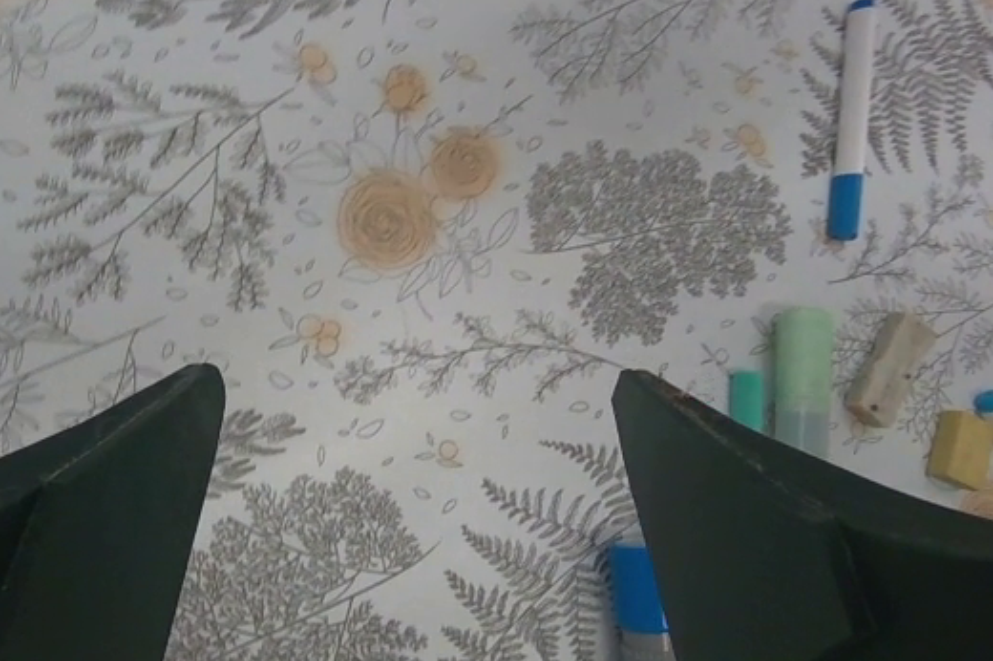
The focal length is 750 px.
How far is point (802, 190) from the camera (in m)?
0.352
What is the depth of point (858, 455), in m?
0.343
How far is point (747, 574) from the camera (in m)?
0.091
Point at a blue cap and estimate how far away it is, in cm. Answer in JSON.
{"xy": [636, 597], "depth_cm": 28.3}
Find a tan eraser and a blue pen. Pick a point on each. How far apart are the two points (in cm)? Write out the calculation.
Tan eraser: at (963, 444), depth ≈ 34.4 cm
Blue pen: at (862, 14), depth ≈ 36.4 cm
Difference across the image ≈ 21.0 cm
Depth difference = 36.4 - 34.4 = 2.0 cm
Straight-line distance = √(difference across the image² + depth difference²) = √(21.0² + 2.0²) = 21.1 cm
